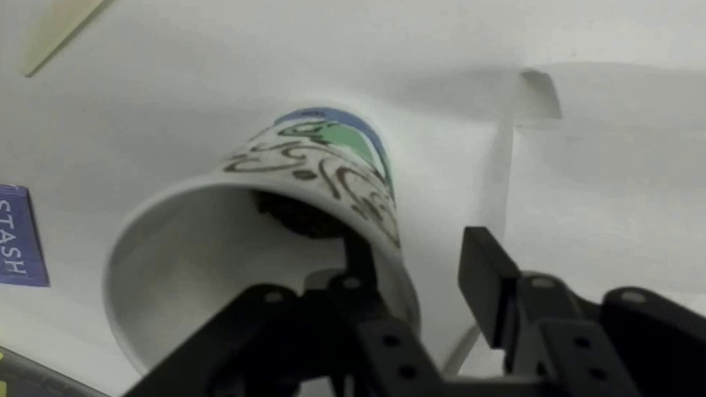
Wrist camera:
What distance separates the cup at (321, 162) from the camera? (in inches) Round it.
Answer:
approx. 6 in
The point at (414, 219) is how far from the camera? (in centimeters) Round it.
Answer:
approx. 25 cm
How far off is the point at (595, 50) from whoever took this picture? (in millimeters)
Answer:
approx. 207 mm
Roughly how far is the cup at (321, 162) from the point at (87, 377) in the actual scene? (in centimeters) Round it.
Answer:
approx. 27 cm
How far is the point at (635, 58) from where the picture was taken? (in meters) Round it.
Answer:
approx. 0.21 m
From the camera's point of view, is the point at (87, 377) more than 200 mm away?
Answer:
yes
